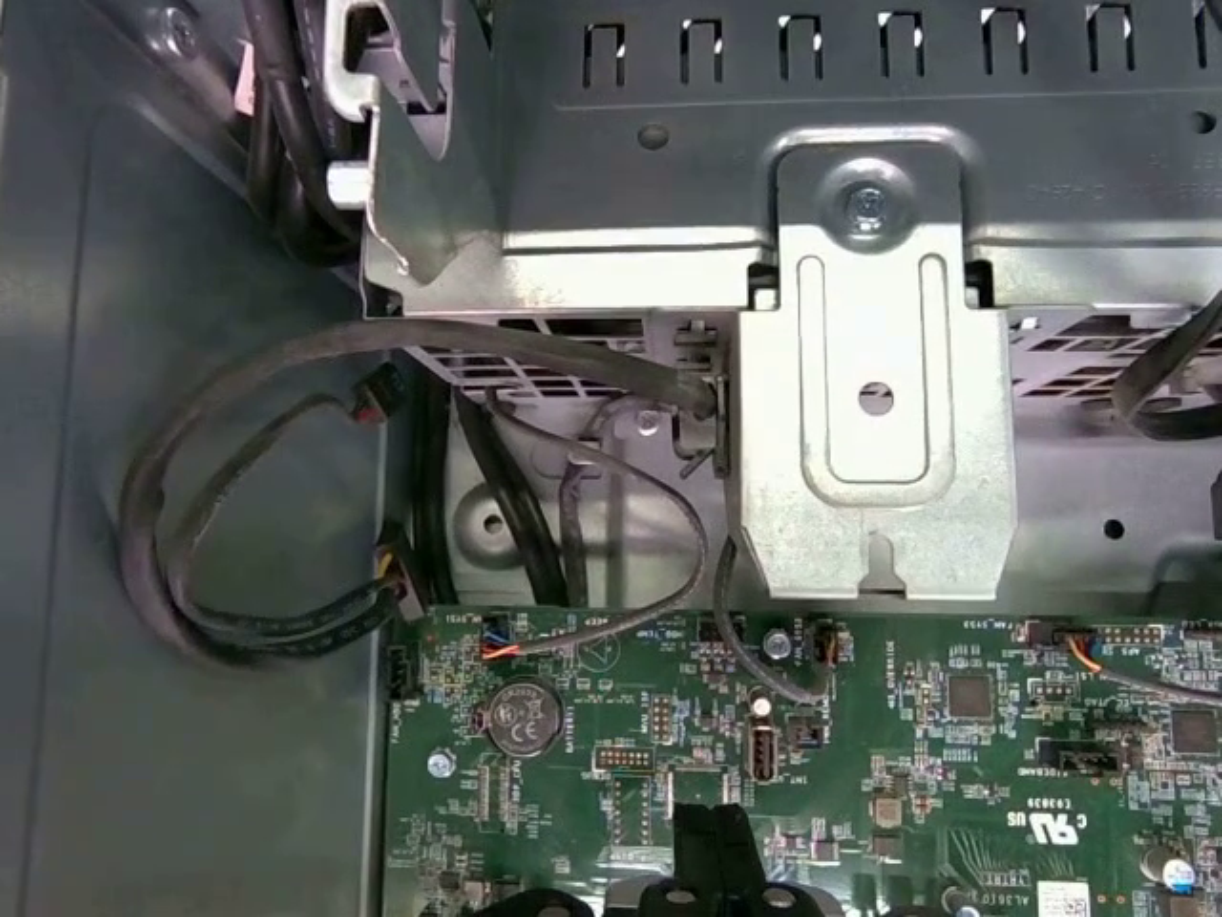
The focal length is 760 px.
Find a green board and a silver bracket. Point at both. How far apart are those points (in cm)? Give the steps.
Green board: at (965, 763), depth: about 20.4 cm
Silver bracket: at (871, 383), depth: about 13.6 cm
Difference in the image plane: about 10.8 cm
Depth difference = 20.4 - 13.6 = 6.8 cm
Straight-line distance = sqrt(difference in the image plane^2 + depth difference^2) = sqrt(10.8^2 + 6.8^2) = 12.8 cm
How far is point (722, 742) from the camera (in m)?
0.21
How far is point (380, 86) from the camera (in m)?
0.09
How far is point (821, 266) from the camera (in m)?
0.14
